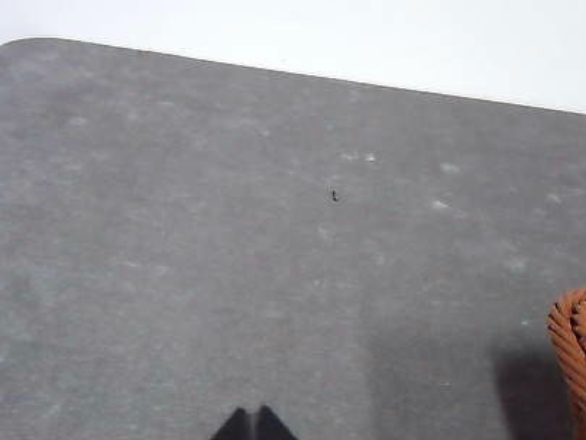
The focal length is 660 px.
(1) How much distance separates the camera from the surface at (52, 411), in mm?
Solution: about 269 millimeters
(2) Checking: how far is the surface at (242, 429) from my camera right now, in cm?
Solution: about 12.3 centimeters
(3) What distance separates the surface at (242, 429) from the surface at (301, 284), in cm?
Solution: about 25.8 centimeters
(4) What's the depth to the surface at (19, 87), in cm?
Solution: about 59.0 centimeters
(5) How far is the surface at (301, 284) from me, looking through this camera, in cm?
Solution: about 38.0 centimeters
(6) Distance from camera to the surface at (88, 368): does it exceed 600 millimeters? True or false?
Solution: false
